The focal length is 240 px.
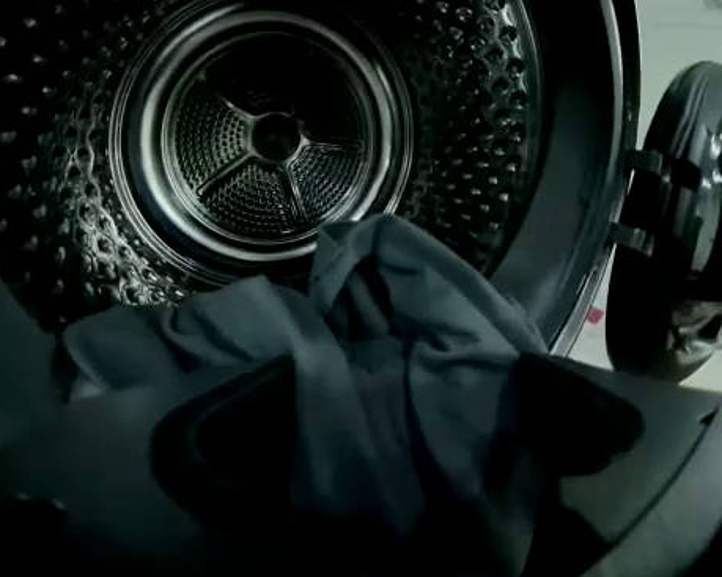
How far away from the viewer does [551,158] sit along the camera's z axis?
152mm

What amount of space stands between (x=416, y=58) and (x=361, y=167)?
0.259 meters

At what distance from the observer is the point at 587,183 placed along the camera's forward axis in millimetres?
125

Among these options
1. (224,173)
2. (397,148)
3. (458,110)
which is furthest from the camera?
(397,148)

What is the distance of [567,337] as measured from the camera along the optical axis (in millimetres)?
168

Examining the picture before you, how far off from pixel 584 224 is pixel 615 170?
5.4 centimetres

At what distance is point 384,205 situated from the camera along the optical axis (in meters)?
0.518

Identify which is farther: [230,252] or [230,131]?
[230,252]

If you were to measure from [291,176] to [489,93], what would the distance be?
0.392m

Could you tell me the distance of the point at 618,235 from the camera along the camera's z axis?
0.124 meters

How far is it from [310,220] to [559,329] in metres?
0.474

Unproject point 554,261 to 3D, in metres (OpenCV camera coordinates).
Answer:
(0.160, -0.017, 0.157)

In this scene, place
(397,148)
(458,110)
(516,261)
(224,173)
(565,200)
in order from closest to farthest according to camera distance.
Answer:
(565,200), (516,261), (458,110), (224,173), (397,148)

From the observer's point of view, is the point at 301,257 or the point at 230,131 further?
the point at 301,257

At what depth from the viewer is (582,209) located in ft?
0.440

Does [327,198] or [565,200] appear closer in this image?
[565,200]

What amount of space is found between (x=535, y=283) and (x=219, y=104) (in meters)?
0.544

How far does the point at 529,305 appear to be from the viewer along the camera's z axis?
0.168 meters

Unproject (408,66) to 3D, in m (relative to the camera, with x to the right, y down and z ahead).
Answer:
(0.078, -0.451, 0.351)

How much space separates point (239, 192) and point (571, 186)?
1.673 feet

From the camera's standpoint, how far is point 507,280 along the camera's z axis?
195 millimetres

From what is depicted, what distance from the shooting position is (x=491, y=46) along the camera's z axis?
0.192 metres

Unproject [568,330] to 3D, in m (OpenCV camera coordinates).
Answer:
(0.184, 0.047, 0.167)
